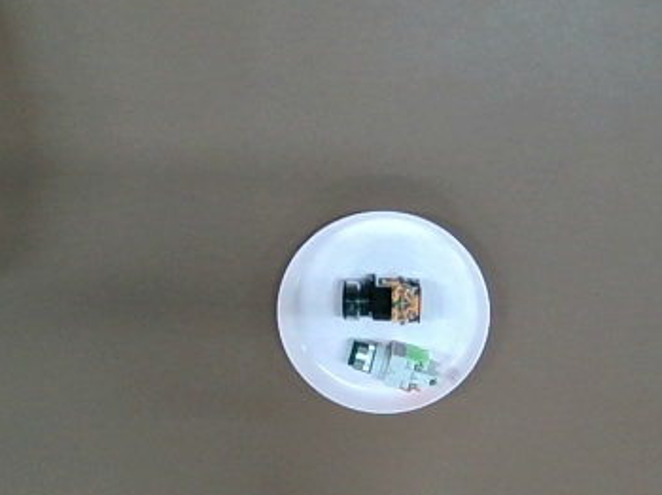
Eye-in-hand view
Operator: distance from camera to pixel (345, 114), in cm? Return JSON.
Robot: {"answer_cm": 61.4}
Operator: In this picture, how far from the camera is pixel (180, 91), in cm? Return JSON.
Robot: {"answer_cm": 62.5}
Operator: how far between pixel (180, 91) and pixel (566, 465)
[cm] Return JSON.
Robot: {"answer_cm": 48.0}
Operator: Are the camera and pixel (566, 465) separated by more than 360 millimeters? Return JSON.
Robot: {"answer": true}
